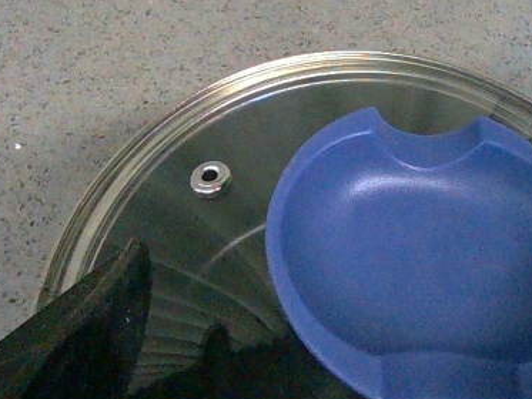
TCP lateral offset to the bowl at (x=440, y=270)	Right: 1.2 centimeters
